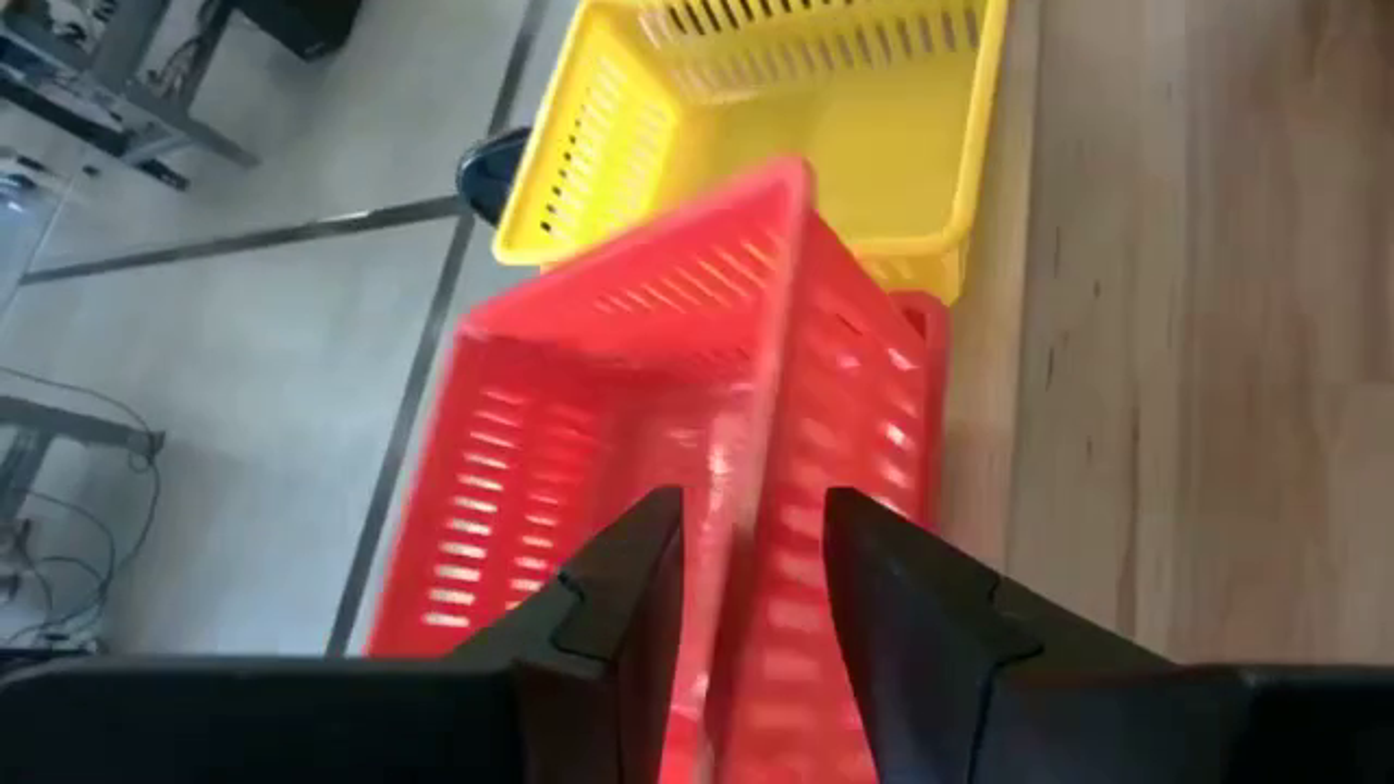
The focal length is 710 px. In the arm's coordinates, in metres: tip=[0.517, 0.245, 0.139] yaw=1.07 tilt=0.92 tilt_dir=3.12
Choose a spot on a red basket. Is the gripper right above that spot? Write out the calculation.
Red basket: at (704, 362)
Going straight down, the gripper lands at: (971, 622)
Error right in the picture: about -0.058 m
Error up in the picture: about 0.079 m
Picture right, in the arm's axes = (cos(yaw), sin(yaw)) = (cos(1.07), sin(1.07)) = (0.480, 0.877)
Picture up, in the arm's axes = (-sin(yaw), cos(yaw)) = (-0.877, 0.480)
Move = error right * picture right + error up * picture up = -0.058 * (0.480, 0.877) + 0.079 * (-0.877, 0.480) = (-0.097, -0.013) m
Goal = tip + move = (0.517, 0.245) + (-0.097, -0.013) = (0.420, 0.232) m
Distance to move = sqrt((-0.097)^2 + (-0.013)^2) = 0.098 m
Lined up (within 0.02 m)? 0.098 >= 0.02, so no
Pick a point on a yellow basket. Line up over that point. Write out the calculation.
Yellow basket: at (704, 86)
Going straight down, the gripper lands at: (971, 622)
Error right in the picture: about -0.080 m
Error up in the picture: about 0.252 m
Picture right, in the arm's axes = (cos(yaw), sin(yaw)) = (cos(1.07), sin(1.07)) = (0.480, 0.877)
Picture up, in the arm's axes = (-sin(yaw), cos(yaw)) = (-0.877, 0.480)
Move = error right * picture right + error up * picture up = -0.080 * (0.480, 0.877) + 0.252 * (-0.877, 0.480) = (-0.259, 0.051) m
Goal = tip + move = (0.517, 0.245) + (-0.259, 0.051) = (0.258, 0.296) m
Distance to move = sqrt((-0.259)^2 + 0.051^2) = 0.264 m
Lined up before the move (within 0.02 m)? 0.264 >= 0.02, so no
